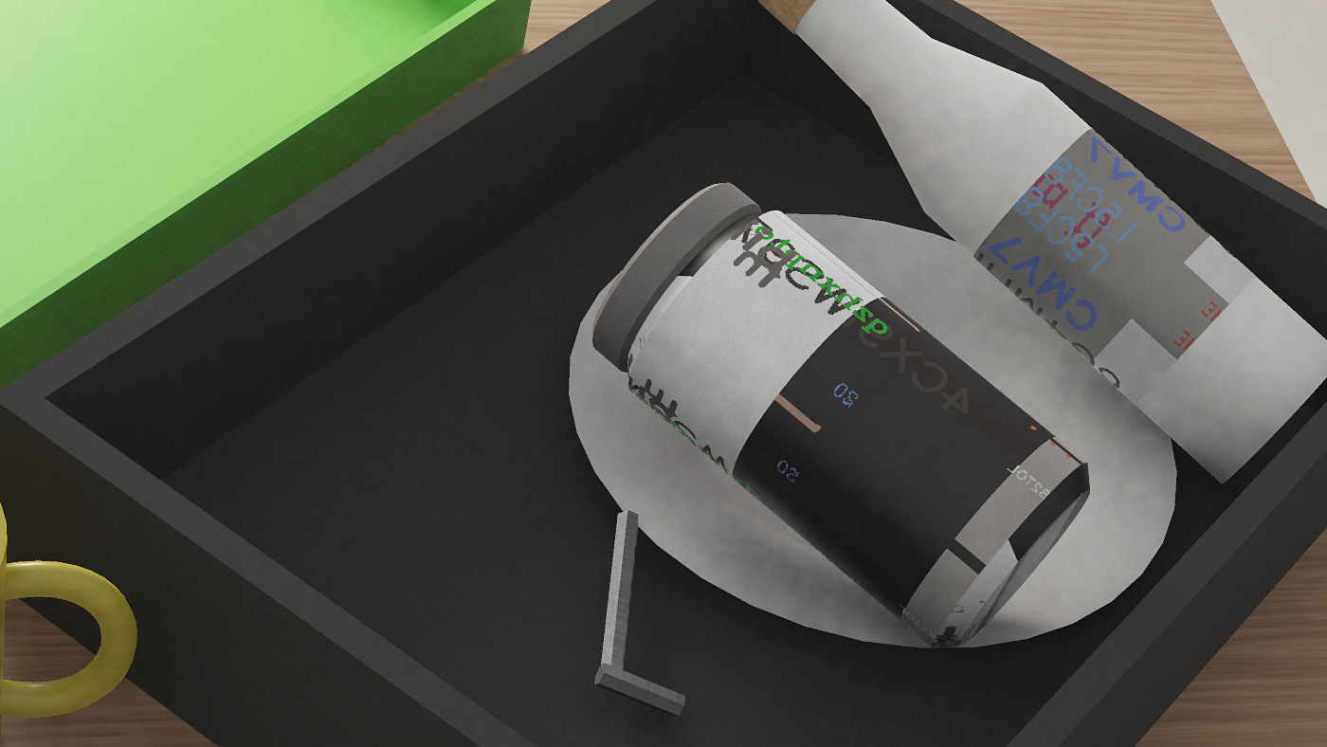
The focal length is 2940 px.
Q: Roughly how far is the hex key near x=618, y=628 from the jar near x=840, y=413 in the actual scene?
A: about 9.5 centimeters
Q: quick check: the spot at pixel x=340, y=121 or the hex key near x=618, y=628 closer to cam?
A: the hex key near x=618, y=628
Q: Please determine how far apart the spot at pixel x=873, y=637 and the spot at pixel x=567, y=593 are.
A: about 9.8 centimeters
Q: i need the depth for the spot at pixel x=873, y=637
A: about 92.0 centimeters
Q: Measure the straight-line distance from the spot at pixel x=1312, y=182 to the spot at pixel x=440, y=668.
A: about 159.7 centimeters
